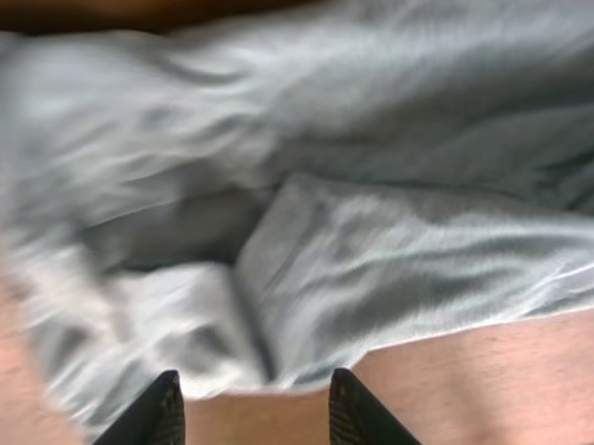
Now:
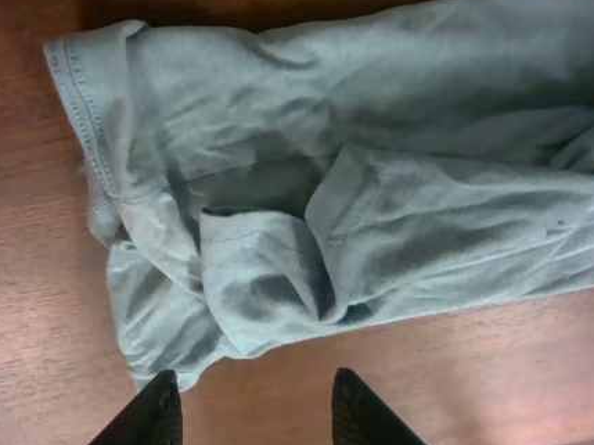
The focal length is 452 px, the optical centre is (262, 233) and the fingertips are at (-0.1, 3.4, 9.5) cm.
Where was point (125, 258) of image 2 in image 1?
[35, 315]
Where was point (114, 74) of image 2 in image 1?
out of view
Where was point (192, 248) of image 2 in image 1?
[111, 306]
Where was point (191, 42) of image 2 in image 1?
[72, 59]
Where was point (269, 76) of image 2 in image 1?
[184, 95]
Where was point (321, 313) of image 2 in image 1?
[270, 376]
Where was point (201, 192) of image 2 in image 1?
[116, 236]
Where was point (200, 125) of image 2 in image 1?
[103, 158]
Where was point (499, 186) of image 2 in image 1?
[484, 229]
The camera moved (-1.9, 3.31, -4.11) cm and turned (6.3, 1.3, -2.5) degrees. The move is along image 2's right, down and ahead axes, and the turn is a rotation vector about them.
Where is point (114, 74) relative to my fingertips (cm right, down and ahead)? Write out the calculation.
Match in image 1: out of view, so can't triangulate
Depth ~ 16.2 cm
Right of the camera = (x - centre x) * depth / focal length = (114 - 262) * 16.2 / 452 = -5.3 cm
Down from the camera = (y - centre y) * depth / focal length = (74 - 233) * 16.2 / 452 = -5.7 cm
From the fingertips = (right, down, depth) - fingertips = (-5.3, -5.7, 16.2) - (-0.1, 3.4, 9.5) = (-5.2, -9.1, 6.7) cm
Is that point where the fingertips would close? no
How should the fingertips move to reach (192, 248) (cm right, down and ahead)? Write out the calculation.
Match in image 1: (111, 306)
Lens distortion: small
Without the rotation = (111, 306) rotated by (-6.3, -1.3, 2.5) degrees = (92, 352)
Shift in y = 352 - 248 = 104 px
Pixels from centre = 352 - 233 = 119 px
Depth = (focal length * move down - pixels from centre * move ahead) / shift = (452 * 3.31 - 119 * (-4.11)) / 104 = (1496.12 - (-489.09)) / 104 = 1985.21 / 104 = 19.1 cm
Right of the camera = (x - centre x) * depth / focal length = (192 - 262) * 19.1 / 452 = -3.0 cm
Down from the camera = (y - centre y) * depth / focal length = (248 - 233) * 19.1 / 452 = 0.6 cm
From the fingertips = (right, down, depth) - fingertips = (-3.0, 0.6, 19.1) - (-0.1, 3.4, 9.5) = (-2.9, -2.8, 9.6) cm
Is that point where the fingertips would close? no
